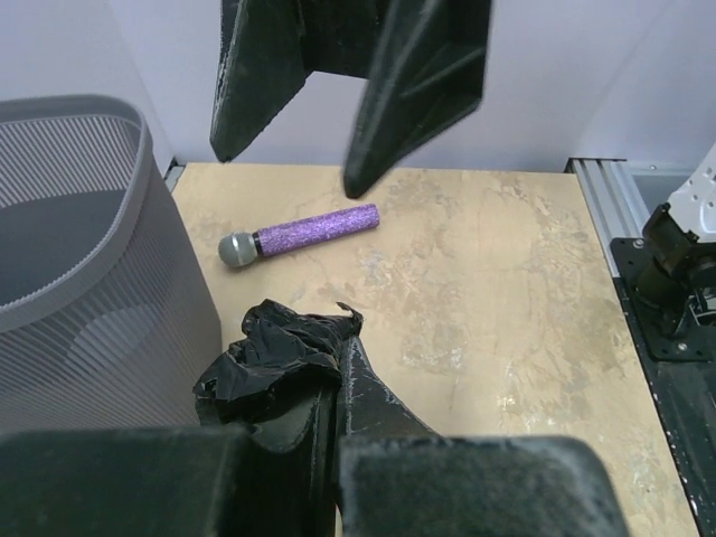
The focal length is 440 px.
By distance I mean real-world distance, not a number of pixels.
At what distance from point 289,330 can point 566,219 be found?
665mm

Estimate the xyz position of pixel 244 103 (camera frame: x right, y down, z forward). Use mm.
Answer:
(-55, -77, 197)

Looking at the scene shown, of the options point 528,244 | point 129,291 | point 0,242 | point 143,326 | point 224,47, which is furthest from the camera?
point 528,244

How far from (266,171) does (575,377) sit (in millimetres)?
593

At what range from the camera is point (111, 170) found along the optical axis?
442 mm

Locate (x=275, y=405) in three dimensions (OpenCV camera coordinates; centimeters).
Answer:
(-1.8, 2.6, 8.6)

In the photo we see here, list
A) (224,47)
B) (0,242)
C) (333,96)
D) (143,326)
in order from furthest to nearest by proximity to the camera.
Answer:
(333,96)
(0,242)
(143,326)
(224,47)

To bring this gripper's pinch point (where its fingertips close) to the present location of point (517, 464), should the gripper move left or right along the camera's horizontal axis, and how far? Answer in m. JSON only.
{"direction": "right", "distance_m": 0.020}

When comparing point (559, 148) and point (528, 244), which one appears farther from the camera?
point (559, 148)

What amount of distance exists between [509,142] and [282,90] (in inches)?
24.93

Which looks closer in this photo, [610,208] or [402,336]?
[402,336]

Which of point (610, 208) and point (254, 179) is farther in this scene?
point (254, 179)

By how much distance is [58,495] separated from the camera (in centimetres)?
3.1

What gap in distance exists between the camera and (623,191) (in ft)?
2.361

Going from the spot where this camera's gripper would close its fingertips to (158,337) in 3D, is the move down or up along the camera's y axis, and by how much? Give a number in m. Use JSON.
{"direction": "down", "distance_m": 0.031}

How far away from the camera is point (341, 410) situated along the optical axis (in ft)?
0.278

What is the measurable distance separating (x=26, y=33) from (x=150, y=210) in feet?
1.184

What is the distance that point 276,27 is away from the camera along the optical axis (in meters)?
0.201

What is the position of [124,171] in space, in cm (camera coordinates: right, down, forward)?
(-24.6, -10.3, 44.3)

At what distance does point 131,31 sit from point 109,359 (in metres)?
0.574

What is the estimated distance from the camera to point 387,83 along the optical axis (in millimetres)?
162

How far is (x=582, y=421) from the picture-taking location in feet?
1.617

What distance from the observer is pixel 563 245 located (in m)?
0.659

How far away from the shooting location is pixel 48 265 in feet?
1.621

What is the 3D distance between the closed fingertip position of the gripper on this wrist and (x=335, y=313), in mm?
446

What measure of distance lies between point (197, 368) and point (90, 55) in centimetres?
48.0

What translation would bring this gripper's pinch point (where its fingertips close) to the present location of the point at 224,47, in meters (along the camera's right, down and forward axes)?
(-0.052, -0.121, 0.038)
